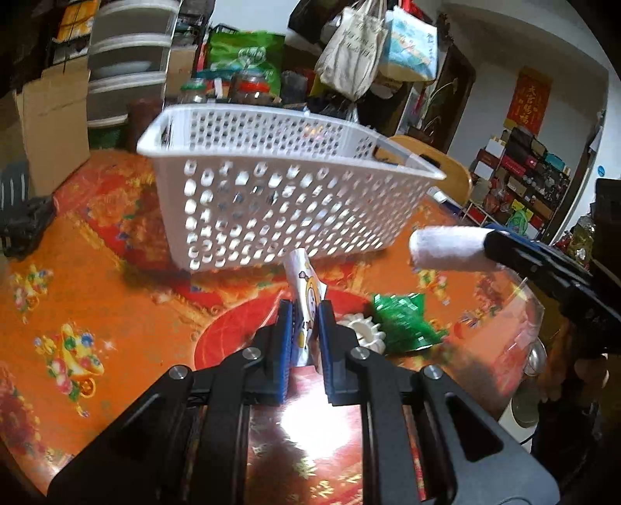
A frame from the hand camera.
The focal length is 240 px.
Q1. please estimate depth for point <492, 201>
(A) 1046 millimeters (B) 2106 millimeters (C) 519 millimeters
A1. (B) 2106 millimeters

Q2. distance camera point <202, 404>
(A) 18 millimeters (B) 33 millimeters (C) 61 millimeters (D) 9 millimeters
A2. (C) 61 millimeters

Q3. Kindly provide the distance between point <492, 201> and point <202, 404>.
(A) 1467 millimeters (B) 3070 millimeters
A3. (B) 3070 millimeters

